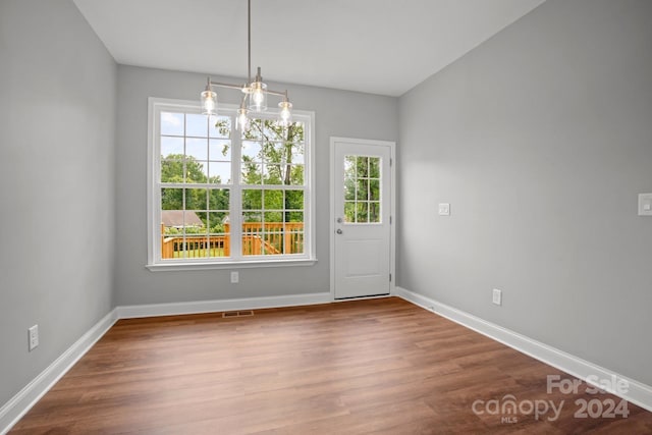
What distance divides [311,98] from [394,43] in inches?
51.7

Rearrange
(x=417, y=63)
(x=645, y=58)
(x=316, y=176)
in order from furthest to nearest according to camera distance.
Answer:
(x=316, y=176), (x=417, y=63), (x=645, y=58)

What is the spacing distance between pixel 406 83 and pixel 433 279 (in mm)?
2349

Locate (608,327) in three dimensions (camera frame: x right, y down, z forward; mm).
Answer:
(1803, 702, 2104)

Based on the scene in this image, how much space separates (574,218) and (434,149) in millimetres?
1736

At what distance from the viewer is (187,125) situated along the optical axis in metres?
3.73

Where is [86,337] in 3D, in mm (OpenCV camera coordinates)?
(-1946, 975, 2676)

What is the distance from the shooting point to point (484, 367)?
7.83 ft

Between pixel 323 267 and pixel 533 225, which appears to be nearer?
pixel 533 225

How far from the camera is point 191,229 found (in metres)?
3.74

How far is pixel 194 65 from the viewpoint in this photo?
11.4 feet

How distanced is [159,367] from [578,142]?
3349 millimetres

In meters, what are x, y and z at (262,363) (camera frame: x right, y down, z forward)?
(-0.47, 1.08, 2.45)

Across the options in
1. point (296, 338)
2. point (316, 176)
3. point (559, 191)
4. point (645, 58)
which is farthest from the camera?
point (316, 176)

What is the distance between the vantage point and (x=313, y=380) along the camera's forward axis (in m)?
2.19

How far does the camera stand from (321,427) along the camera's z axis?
67.3 inches

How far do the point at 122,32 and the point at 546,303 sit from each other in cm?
411

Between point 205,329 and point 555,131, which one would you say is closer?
point 555,131

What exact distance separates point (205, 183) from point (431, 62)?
2.78 metres

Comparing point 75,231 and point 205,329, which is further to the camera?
point 205,329

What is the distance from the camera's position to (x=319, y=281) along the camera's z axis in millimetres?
4109

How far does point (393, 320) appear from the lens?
342 cm

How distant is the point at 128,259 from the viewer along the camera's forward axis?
3490 mm
